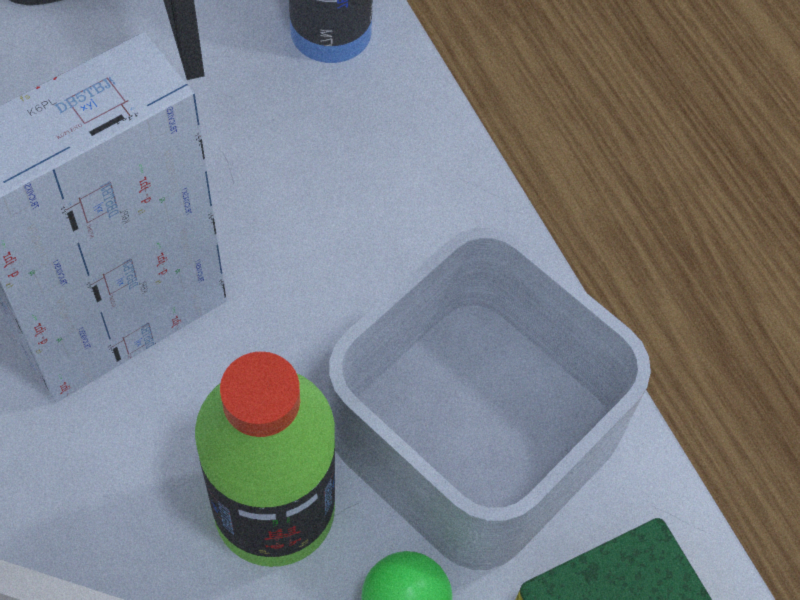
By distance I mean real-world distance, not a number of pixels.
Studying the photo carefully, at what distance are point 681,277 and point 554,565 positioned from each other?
0.89 m

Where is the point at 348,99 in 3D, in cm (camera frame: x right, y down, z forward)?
(-2.8, -11.0, 74.4)

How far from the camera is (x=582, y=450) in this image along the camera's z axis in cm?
57.7

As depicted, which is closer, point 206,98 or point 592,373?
point 592,373

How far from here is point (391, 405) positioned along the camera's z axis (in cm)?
65.6

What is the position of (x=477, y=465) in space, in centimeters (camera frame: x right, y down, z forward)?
(3.7, 7.9, 64.3)

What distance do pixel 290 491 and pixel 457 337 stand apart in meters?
0.17

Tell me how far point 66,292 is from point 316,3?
224 millimetres

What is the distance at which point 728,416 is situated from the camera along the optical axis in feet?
4.57

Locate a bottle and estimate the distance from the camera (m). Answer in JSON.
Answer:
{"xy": [268, 460], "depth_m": 0.525}

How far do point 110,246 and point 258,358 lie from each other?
3.97 inches

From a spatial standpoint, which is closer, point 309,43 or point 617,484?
point 617,484

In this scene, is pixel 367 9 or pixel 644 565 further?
pixel 367 9

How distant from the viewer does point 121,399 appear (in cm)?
65.5

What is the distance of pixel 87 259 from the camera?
22.49 inches

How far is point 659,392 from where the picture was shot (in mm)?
1401

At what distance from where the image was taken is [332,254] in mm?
698

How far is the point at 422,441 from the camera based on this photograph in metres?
0.65
